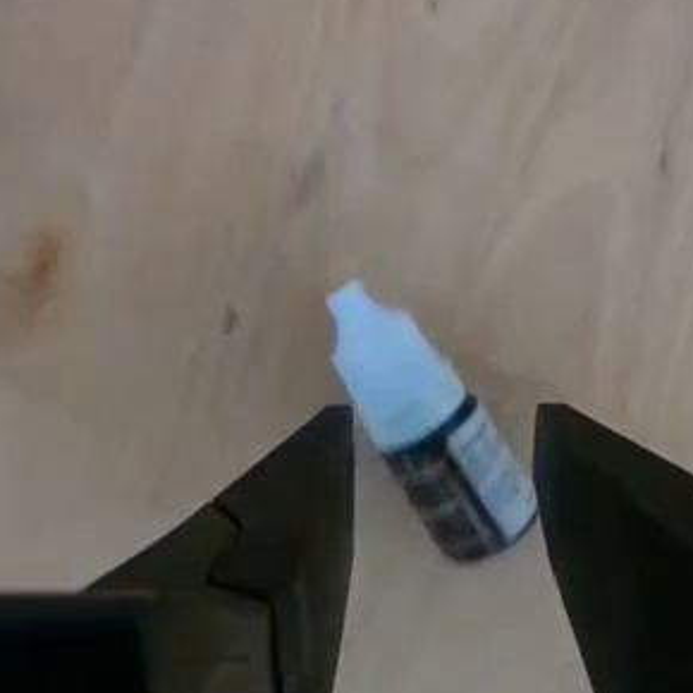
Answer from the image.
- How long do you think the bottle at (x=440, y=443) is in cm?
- The overall length of the bottle at (x=440, y=443) works out to 5.1 cm.
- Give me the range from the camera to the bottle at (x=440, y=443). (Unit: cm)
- The estimated depth of the bottle at (x=440, y=443) from the camera is 12.1 cm.
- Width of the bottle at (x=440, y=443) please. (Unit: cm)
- The span of the bottle at (x=440, y=443) from edge to edge is 1.7 cm.
